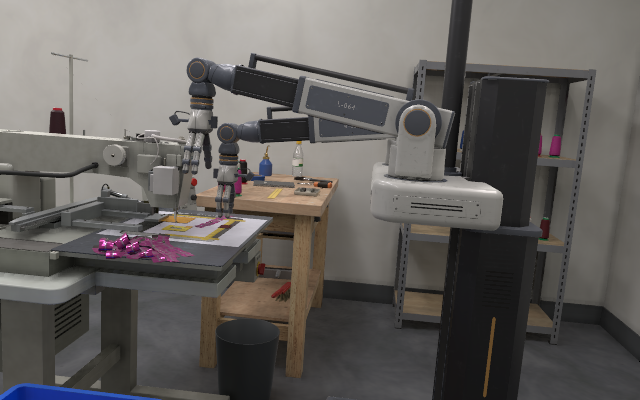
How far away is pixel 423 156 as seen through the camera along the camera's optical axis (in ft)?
3.828

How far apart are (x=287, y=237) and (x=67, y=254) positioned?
1.170 meters

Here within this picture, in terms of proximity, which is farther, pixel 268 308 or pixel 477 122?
pixel 268 308

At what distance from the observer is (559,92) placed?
315.5cm

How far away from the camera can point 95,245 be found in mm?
1362

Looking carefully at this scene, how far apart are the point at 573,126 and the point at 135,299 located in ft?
8.622

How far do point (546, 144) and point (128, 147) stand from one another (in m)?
2.557

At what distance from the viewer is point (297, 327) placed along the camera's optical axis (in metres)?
2.355

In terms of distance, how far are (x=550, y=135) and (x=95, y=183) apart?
2.914 m

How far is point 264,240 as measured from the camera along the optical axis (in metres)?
3.476

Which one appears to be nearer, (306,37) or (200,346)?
(200,346)

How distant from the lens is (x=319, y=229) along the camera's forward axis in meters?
3.212

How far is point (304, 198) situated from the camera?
238.5cm

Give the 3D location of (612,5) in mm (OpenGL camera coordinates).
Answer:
(1682, 1118, -3056)

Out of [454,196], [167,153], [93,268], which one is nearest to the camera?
[454,196]

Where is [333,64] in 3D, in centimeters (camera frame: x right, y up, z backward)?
(8.3, 83.3, -326.5)

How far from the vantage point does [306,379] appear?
7.824 ft

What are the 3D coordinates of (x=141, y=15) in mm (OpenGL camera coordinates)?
(-1122, 1160, -3342)

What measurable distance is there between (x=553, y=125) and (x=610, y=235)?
0.764 meters

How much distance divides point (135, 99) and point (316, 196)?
64.68 inches

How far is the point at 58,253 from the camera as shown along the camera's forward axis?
1302 millimetres

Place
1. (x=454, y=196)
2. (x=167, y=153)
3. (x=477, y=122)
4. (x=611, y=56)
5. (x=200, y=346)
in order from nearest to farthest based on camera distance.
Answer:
(x=454, y=196) < (x=477, y=122) < (x=167, y=153) < (x=200, y=346) < (x=611, y=56)

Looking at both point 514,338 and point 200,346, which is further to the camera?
point 200,346
